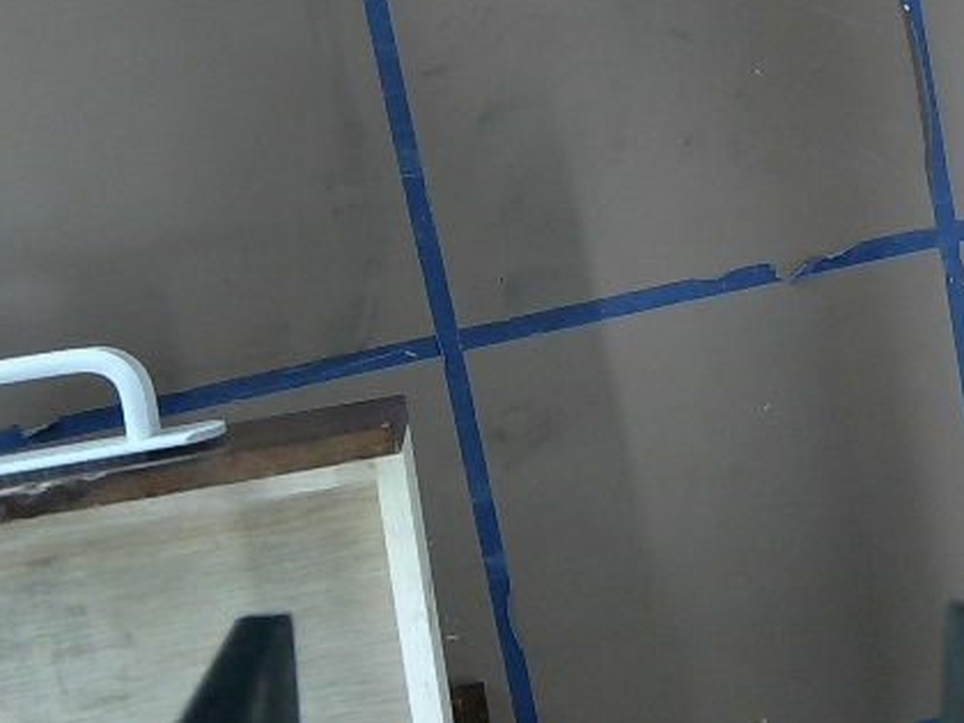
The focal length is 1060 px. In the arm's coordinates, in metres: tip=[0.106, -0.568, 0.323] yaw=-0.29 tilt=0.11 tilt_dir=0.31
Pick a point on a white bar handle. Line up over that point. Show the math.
White bar handle: at (111, 366)
Where the gripper would land: (498, 347)
Error right in the picture ≈ -0.126 m
Error up in the picture ≈ 0.017 m
Picture right, in the arm's axes = (cos(yaw), sin(yaw)) = (cos(-0.29), sin(-0.29)) = (0.958, -0.286)
Picture up, in the arm's axes = (-sin(yaw), cos(yaw)) = (0.286, 0.958)
Move = error right × picture right + error up × picture up = -0.126 × (0.958, -0.286) + 0.017 × (0.286, 0.958) = (-0.116, 0.052) m
Goal = tip + move = (0.106, -0.568) + (-0.116, 0.052) = (-0.010, -0.516) m
Length of the move = √((-0.116)² + 0.052²) = 0.127 m
Lined up to begin with (within 0.02 m)? 0.127 ≥ 0.02, so no
